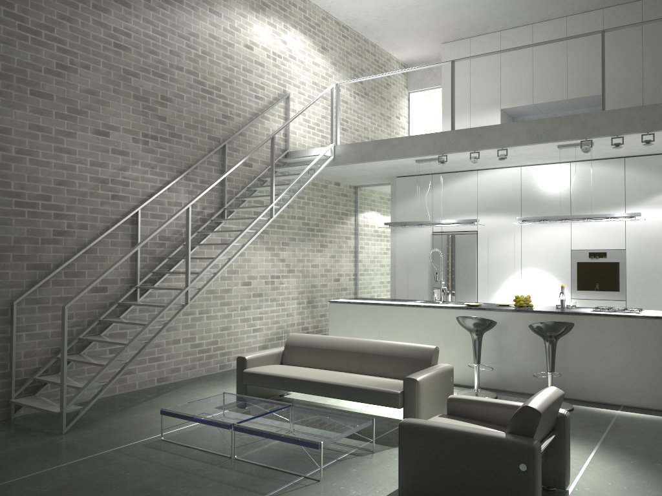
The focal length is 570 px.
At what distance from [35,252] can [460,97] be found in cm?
849

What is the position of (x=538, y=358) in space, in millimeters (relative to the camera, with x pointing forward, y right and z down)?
(6590, 2389, 1275)

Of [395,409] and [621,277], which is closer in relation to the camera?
[395,409]

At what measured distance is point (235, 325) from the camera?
26.8ft

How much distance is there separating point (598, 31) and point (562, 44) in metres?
3.99

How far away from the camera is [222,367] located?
313 inches

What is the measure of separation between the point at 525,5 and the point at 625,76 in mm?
2092

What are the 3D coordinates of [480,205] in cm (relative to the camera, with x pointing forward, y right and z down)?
(897, 233, -67)

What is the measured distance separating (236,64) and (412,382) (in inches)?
215

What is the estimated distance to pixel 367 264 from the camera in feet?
35.4

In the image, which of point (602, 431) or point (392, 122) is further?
point (392, 122)

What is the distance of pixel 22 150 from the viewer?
5.67 metres

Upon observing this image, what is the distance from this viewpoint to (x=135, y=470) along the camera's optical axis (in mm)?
4167

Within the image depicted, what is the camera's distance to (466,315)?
7.08 meters

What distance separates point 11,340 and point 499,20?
9.44 meters

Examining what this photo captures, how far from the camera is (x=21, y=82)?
223 inches

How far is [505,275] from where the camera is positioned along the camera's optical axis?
28.6ft

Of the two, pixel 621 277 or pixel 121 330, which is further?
pixel 621 277

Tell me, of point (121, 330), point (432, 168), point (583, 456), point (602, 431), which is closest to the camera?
point (583, 456)

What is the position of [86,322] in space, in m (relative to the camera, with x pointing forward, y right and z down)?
(6.23, -2.65, 0.81)

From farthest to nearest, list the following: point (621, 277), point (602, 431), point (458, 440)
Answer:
point (621, 277) > point (602, 431) > point (458, 440)

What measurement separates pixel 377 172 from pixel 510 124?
8.53 feet

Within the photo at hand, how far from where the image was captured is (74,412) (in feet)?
18.9
